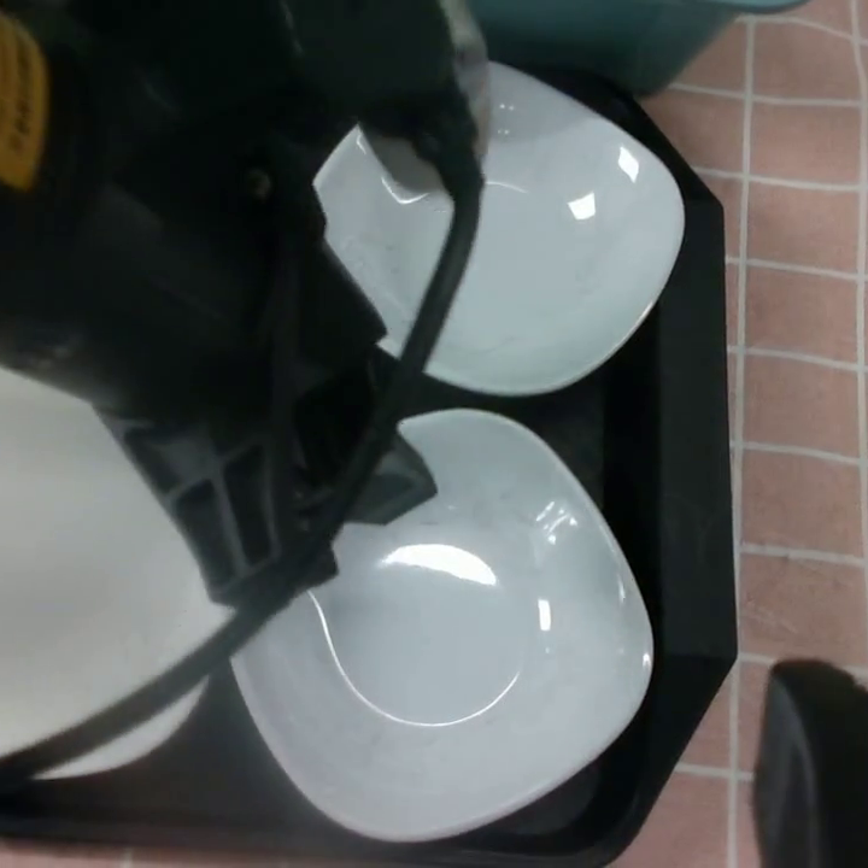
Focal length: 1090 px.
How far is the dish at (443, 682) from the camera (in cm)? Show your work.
Real size ≈ 12.8 cm
Opposite edges: (338, 821), (578, 485)
Size in pixels = sqrt((578 - 338)^2 + (821 - 485)^2) = 413 px
Distance from the camera = focal length * real size / size in pixels = 1090 * 12.8 / 413 = 33.8 cm
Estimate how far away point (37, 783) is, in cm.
33.5
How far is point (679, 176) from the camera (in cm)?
42.6
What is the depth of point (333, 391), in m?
0.264
